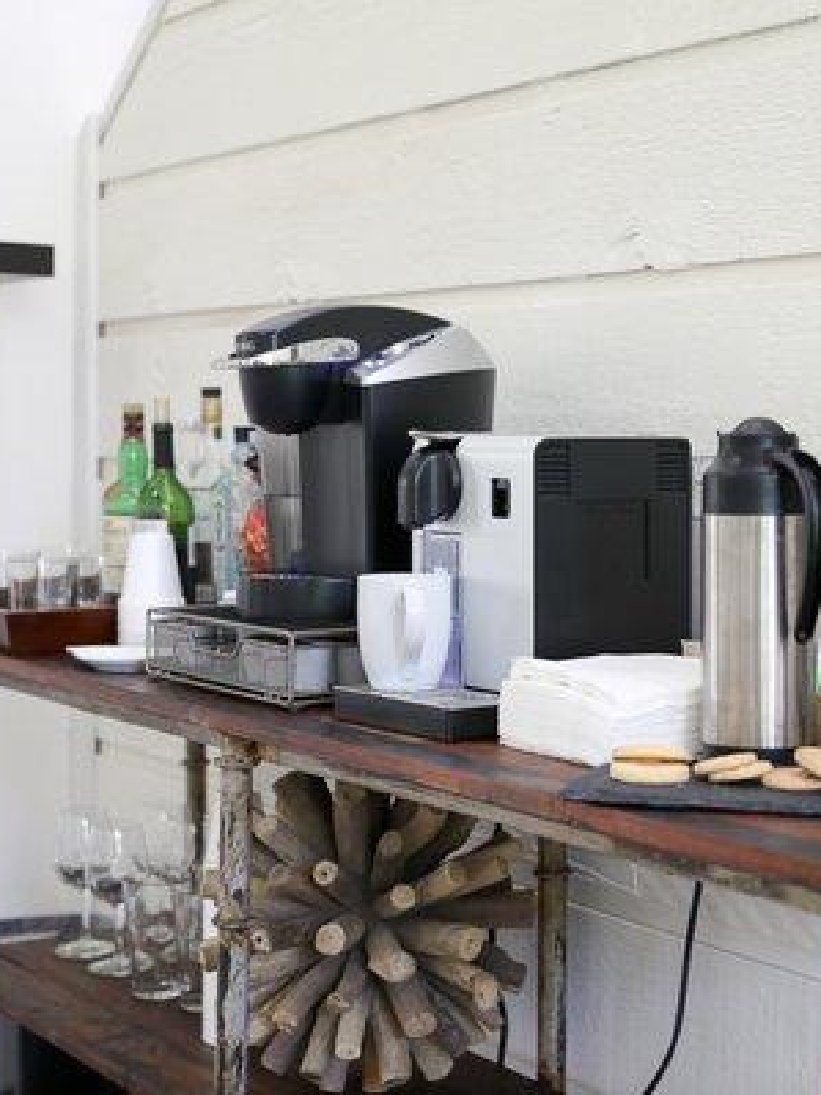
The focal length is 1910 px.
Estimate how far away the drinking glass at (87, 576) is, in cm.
245.3
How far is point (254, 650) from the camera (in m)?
1.85
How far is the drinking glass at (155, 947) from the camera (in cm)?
243.9
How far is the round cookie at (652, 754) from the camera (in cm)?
144.4
